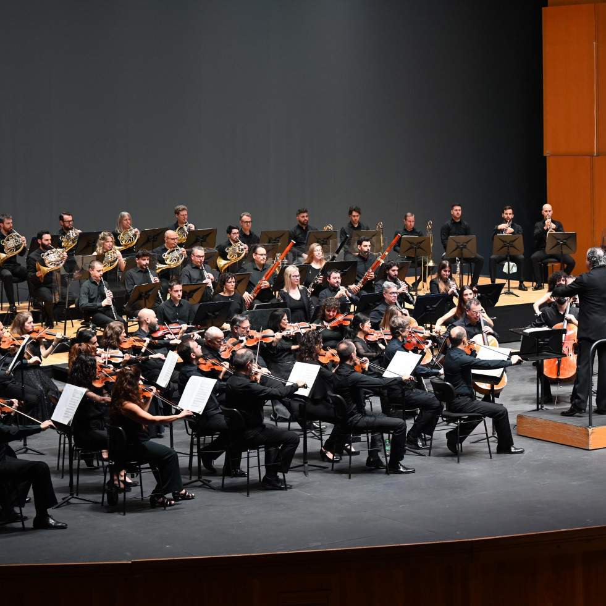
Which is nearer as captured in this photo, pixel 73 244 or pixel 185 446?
pixel 185 446

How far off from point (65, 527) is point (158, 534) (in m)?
0.66

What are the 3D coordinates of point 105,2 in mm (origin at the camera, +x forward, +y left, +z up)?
(25094, 2753, 4190)

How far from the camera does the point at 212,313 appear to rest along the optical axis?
1734 centimetres

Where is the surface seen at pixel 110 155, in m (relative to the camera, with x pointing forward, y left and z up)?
(25.52, 2.73, 2.08)

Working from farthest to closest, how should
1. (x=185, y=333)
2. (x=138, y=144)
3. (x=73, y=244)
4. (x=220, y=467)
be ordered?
1. (x=138, y=144)
2. (x=73, y=244)
3. (x=185, y=333)
4. (x=220, y=467)

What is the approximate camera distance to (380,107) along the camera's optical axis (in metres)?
30.3

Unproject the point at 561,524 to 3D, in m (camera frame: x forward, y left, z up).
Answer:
(11.45, -1.64, -1.41)

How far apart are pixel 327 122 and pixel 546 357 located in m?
14.6

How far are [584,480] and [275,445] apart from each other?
89.3 inches

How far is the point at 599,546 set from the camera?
6.16m

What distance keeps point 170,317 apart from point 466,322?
3.12 m

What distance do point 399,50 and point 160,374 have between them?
55.1 feet

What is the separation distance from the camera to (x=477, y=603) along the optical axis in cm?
608

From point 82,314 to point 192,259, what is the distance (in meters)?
1.44

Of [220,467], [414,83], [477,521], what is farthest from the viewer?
[414,83]

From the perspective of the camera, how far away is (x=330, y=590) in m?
6.00

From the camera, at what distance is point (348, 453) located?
1452 cm

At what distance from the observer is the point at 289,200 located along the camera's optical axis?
94.4ft

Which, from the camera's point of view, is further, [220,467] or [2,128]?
[2,128]

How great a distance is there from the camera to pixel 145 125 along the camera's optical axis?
26.0 meters

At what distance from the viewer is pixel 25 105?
78.8ft

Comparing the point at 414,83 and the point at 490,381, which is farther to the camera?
the point at 414,83
